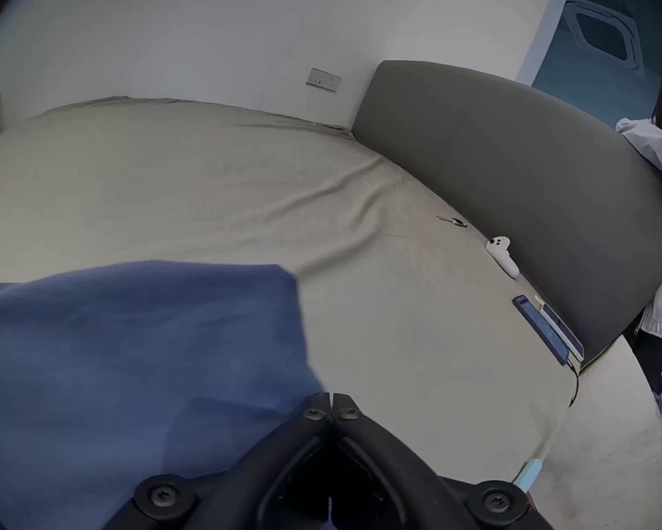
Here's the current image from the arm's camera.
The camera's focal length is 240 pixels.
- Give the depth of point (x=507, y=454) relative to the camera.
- About 0.132 m
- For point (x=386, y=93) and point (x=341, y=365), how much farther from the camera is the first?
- About 0.839 m
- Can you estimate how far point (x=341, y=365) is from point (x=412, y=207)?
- About 0.447 m
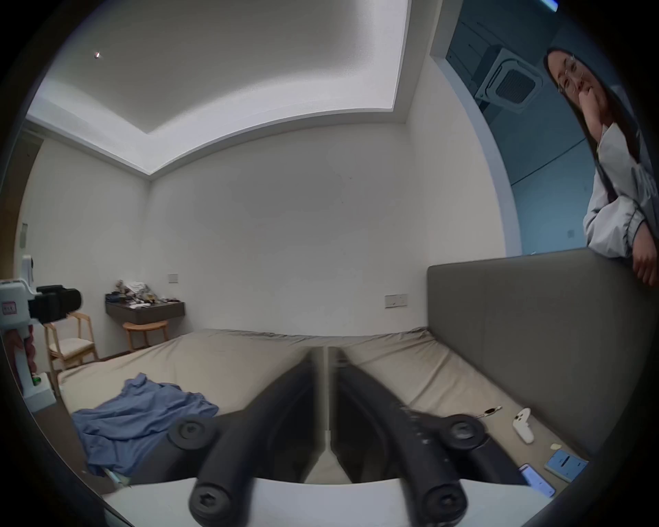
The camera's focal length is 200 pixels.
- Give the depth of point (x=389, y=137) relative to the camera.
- About 1.473 m
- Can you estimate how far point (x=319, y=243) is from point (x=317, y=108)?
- About 1.332 m
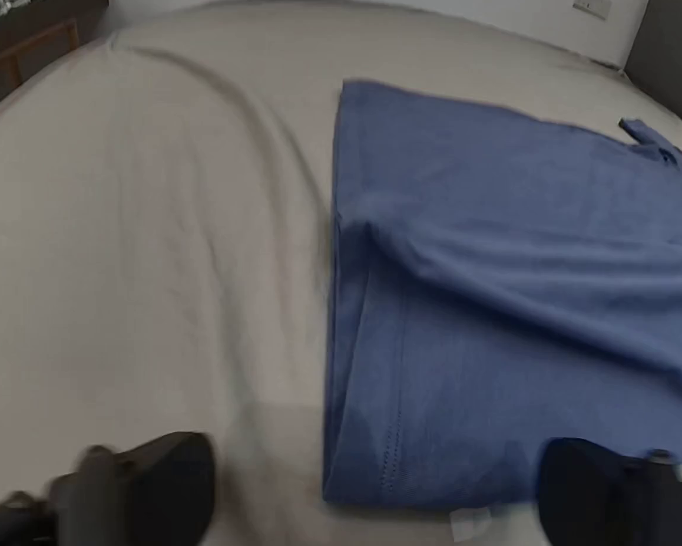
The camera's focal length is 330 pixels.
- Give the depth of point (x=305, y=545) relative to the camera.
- About 0.091 m
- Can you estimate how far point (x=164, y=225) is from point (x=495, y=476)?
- About 0.207 m
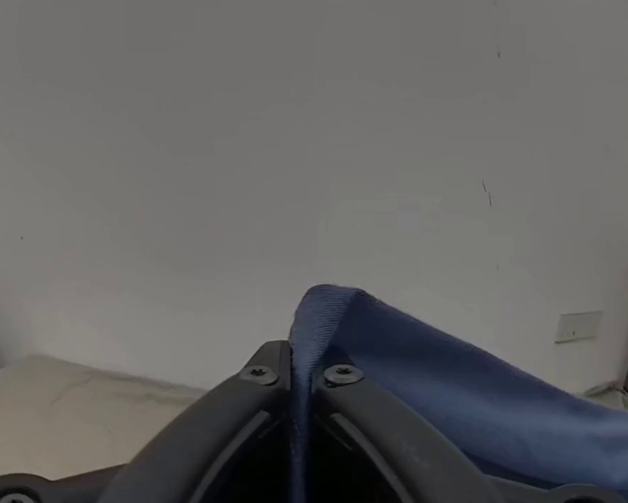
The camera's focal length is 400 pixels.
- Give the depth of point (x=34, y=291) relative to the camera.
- About 1.090 m
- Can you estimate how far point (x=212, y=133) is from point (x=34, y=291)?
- About 0.783 m
